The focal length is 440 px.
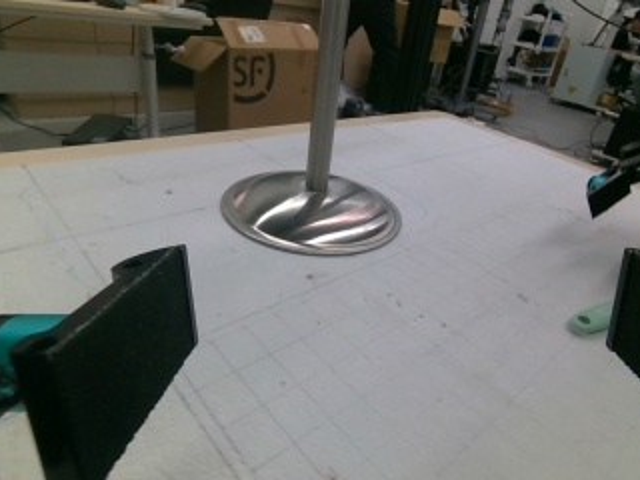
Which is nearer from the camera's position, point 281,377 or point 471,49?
point 281,377

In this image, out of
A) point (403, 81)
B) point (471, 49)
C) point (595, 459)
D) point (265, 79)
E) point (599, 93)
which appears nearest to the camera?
point (595, 459)

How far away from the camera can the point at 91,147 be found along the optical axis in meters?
0.436

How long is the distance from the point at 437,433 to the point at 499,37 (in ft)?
13.394

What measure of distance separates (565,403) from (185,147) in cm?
40.9

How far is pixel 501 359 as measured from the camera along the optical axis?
23.8cm

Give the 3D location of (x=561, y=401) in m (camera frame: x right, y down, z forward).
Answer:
(0.126, 0.084, 0.215)

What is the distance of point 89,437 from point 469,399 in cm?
18.9

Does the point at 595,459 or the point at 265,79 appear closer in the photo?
the point at 595,459

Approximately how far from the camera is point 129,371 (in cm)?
7.5

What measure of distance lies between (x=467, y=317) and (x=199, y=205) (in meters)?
0.223

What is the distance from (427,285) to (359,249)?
5.7cm

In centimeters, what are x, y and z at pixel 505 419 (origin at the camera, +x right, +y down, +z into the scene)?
(9.0, 8.7, 20.2)

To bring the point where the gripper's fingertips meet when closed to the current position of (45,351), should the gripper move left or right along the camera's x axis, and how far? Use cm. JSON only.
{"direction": "left", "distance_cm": 5.5}

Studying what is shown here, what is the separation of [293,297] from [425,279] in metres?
0.096

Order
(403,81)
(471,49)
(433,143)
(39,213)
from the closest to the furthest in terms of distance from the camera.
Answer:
(39,213), (433,143), (403,81), (471,49)

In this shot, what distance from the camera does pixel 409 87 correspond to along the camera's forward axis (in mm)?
2186

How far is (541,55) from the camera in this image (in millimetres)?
3803

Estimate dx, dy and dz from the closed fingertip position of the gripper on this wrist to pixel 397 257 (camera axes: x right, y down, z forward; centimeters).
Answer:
(3.8, 0.5, 20.9)

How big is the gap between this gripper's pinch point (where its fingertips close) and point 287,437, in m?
0.111

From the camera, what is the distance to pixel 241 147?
1.599 ft

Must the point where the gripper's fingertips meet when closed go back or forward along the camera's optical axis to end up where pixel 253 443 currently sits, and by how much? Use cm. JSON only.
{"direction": "forward", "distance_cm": 7.0}

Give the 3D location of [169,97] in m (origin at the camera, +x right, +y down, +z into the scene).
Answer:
(-0.855, -0.817, 2.556)

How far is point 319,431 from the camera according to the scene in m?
0.189

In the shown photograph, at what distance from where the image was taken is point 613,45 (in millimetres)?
3445

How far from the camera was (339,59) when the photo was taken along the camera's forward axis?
0.316m

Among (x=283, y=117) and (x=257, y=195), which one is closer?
(x=257, y=195)
